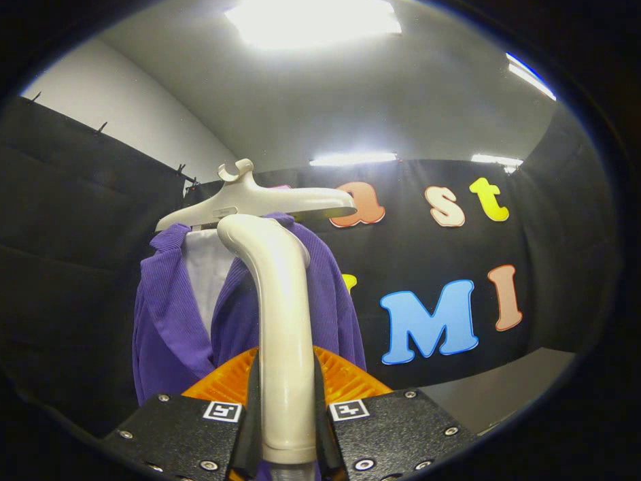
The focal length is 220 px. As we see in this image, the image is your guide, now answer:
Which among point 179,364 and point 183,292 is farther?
point 183,292

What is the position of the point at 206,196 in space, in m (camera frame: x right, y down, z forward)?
(-0.606, -0.281, 1.078)

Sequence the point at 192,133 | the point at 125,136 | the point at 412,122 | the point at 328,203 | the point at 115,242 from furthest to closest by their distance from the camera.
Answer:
1. the point at 412,122
2. the point at 192,133
3. the point at 125,136
4. the point at 115,242
5. the point at 328,203

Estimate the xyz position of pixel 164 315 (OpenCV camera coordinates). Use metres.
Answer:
(-0.196, 0.110, 0.218)

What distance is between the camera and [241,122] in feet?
7.487

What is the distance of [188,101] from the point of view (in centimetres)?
173.7

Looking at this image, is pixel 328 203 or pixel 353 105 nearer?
pixel 328 203

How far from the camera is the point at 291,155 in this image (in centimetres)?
303.3

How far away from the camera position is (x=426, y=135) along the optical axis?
7.853 feet

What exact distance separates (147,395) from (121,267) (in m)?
0.693

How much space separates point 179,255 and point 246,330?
168 mm

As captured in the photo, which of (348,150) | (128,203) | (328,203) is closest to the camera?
(328,203)

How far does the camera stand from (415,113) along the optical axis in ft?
6.779

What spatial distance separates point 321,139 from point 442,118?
167.4 centimetres

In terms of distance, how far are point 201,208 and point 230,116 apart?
8.477 ft

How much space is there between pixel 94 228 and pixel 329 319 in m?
0.912

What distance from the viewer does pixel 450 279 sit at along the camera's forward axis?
0.711 m

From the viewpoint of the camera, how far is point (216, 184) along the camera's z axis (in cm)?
111.6

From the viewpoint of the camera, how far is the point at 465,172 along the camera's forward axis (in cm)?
91.8

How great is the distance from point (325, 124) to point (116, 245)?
2.609 meters

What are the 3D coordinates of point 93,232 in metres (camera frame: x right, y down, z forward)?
(-0.834, -0.052, 0.504)

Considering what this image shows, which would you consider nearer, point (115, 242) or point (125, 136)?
point (115, 242)

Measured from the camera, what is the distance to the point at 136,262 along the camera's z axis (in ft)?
2.278
